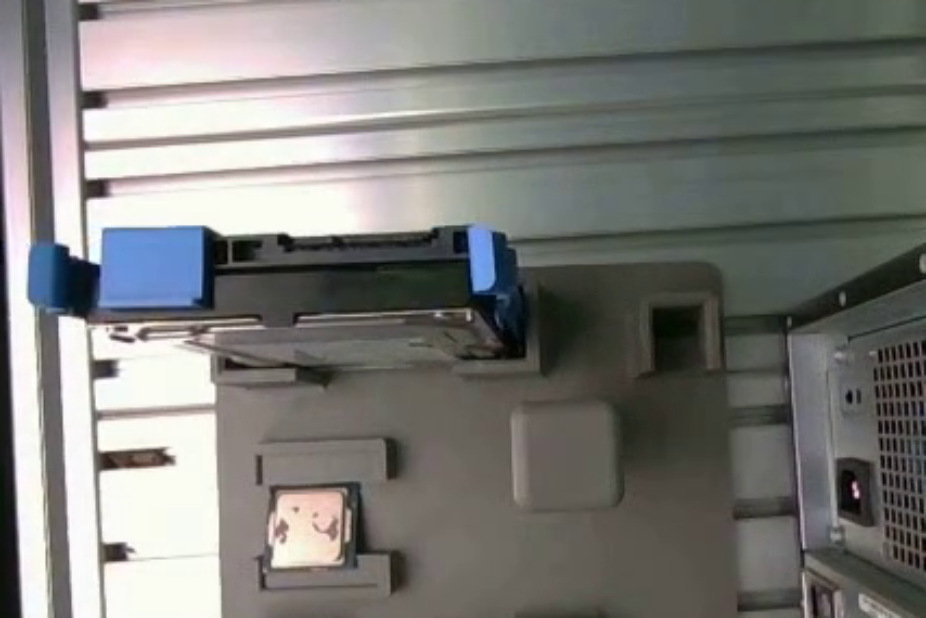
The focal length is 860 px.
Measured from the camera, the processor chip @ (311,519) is 14.0 in away.
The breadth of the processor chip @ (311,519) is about 1.3 in.
